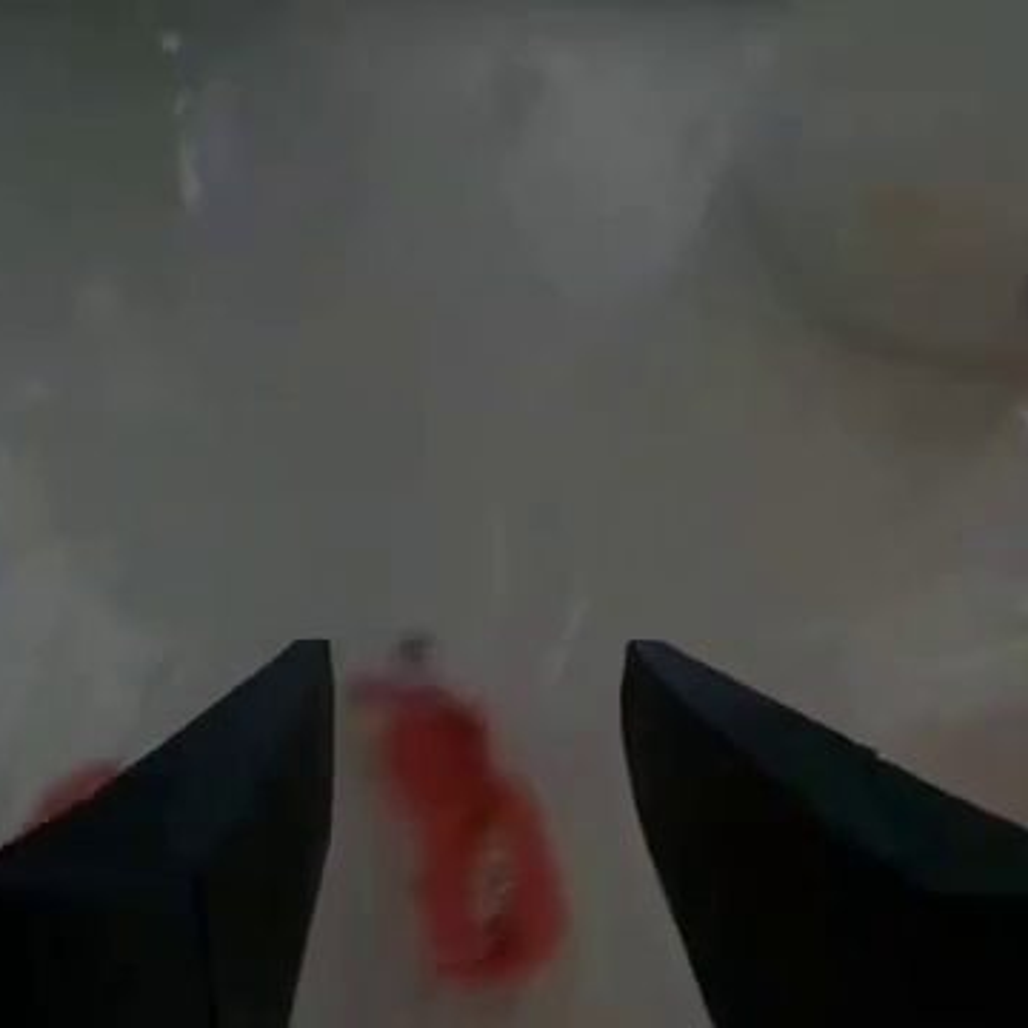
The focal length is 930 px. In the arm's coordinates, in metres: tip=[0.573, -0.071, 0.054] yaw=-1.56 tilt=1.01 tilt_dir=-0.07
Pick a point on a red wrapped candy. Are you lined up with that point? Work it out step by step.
Red wrapped candy: pixel (449, 815)
Spot straight below the gripper: (420, 827)
Offset right in the picture ≈ 0.005 m
Offset up in the picture ≈ 0.002 m
Picture right, in the arm's axes = (cos(yaw), sin(yaw)) = (cos(-1.56), sin(-1.56)) = (0.011, -1.000)
Picture up, in the arm's axes = (-sin(yaw), cos(yaw)) = (1.000, 0.011)
Move = offset right · picture right + offset up · picture up = 0.005 · (0.011, -1.000) + 0.002 · (1.000, 0.011) = (0.002, -0.005) m
New position = tip + move = (0.573, -0.071) + (0.002, -0.005) = (0.575, -0.076) m
Distance to move = √(0.002² + (-0.005)²) = 0.005 m
Lined up (within 0.02 m)? 0.005 < 0.02, so yes
